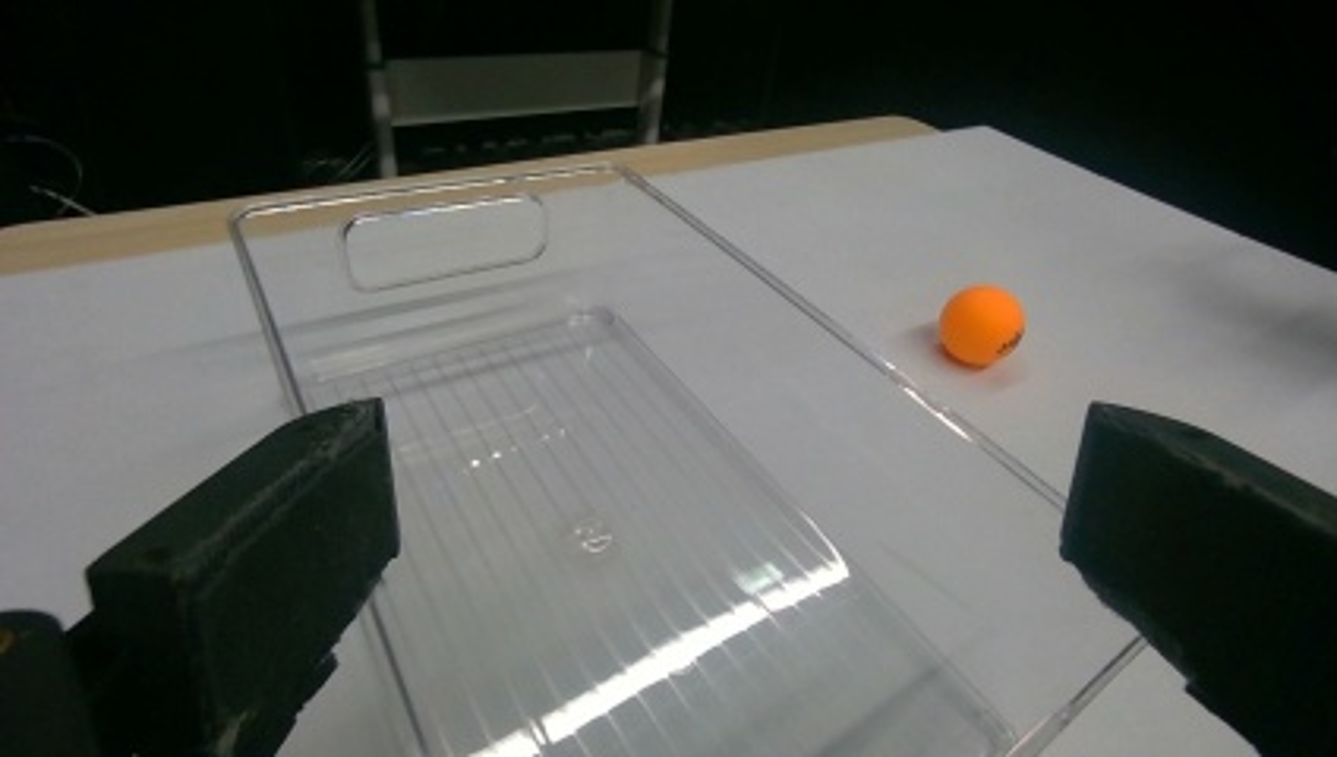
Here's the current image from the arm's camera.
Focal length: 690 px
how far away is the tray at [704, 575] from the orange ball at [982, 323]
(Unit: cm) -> About 19.9 centimetres
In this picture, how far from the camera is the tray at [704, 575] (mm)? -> About 240 millimetres
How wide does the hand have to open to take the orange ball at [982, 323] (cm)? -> About 4.2 centimetres
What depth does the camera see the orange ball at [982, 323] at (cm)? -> About 33.9 centimetres
